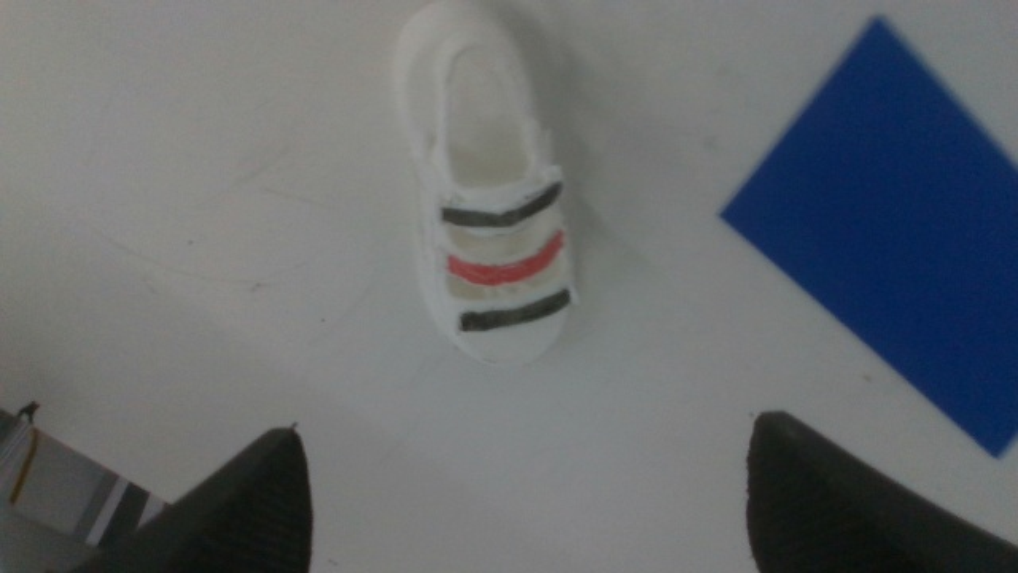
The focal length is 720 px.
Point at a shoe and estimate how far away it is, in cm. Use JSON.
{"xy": [493, 241], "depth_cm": 24.4}
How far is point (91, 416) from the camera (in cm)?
27.0
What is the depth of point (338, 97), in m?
0.254
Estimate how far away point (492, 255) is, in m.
0.246
